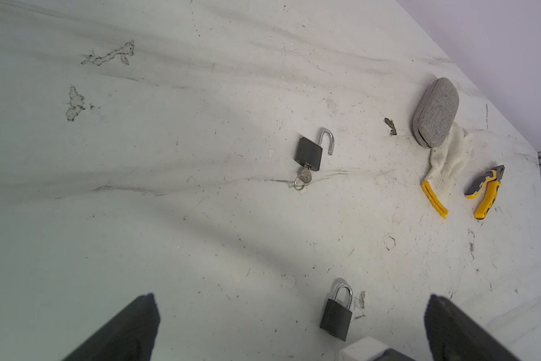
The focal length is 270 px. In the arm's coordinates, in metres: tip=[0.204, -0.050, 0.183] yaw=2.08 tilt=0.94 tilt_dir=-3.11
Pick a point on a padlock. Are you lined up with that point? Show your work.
Padlock: at (335, 322)
Going straight down, the gripper lands at: (184, 283)
Offset right in the image ≈ 0.152 m
Offset up in the image ≈ -0.041 m
Image right, in the arm's axes = (cos(yaw), sin(yaw)) = (cos(2.08), sin(2.08)) = (-0.487, 0.873)
Image up, in the arm's axes = (-sin(yaw), cos(yaw)) = (-0.873, -0.487)
Move = offset right × image right + offset up × image up = 0.152 × (-0.487, 0.873) + (-0.041) × (-0.873, -0.487) = (-0.038, 0.153) m
Target = tip + move = (0.204, -0.050) + (-0.038, 0.153) = (0.166, 0.103) m
Distance to move = √((-0.038)² + 0.153²) = 0.158 m
Lined up (within 0.02 m)? 0.158 ≥ 0.02, so no
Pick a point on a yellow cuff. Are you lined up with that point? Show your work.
Yellow cuff: at (427, 185)
Going straight down, the gripper lands at: (184, 283)
Offset right in the image ≈ 0.353 m
Offset up in the image ≈ 0.117 m
Image right, in the arm's axes = (cos(yaw), sin(yaw)) = (cos(2.08), sin(2.08)) = (-0.487, 0.873)
Image up, in the arm's axes = (-sin(yaw), cos(yaw)) = (-0.873, -0.487)
Move = offset right × image right + offset up × image up = 0.353 × (-0.487, 0.873) + 0.117 × (-0.873, -0.487) = (-0.274, 0.251) m
Target = tip + move = (0.204, -0.050) + (-0.274, 0.251) = (-0.070, 0.201) m
Distance to move = √((-0.274)² + 0.251²) = 0.372 m
Lined up (within 0.02 m)? 0.372 ≥ 0.02, so no
